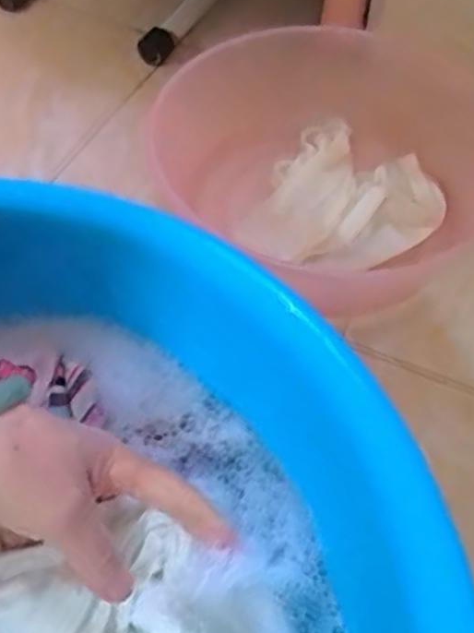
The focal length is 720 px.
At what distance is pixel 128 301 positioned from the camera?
0.427 meters

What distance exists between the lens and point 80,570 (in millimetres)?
343

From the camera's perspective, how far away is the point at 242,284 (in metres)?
0.385

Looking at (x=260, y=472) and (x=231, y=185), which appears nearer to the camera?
(x=260, y=472)

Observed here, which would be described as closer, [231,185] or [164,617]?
[164,617]

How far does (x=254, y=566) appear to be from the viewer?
1.215 ft

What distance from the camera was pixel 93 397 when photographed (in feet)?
1.413

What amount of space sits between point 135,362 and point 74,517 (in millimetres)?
121

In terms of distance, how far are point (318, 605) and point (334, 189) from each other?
0.340m

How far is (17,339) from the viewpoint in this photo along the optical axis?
0.455m

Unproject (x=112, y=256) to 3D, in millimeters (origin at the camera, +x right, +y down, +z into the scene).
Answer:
(-71, -36, 412)

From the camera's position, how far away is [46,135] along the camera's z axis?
0.706 meters

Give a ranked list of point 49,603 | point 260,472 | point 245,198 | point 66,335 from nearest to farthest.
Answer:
1. point 49,603
2. point 260,472
3. point 66,335
4. point 245,198

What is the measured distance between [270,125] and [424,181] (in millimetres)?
150

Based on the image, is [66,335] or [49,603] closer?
[49,603]

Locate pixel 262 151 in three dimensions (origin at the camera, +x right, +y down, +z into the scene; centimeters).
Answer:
(2.3, -14.8, 63.0)

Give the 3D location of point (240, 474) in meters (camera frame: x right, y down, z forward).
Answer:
(0.003, 0.083, 0.404)

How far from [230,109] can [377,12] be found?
0.228 metres

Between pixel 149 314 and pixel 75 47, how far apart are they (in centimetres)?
47.2

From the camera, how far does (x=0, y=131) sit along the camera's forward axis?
705 mm

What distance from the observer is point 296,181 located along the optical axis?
2.011 feet

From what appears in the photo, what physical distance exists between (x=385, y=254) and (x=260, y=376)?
0.241m

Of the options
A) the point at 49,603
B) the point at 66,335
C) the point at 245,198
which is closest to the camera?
the point at 49,603
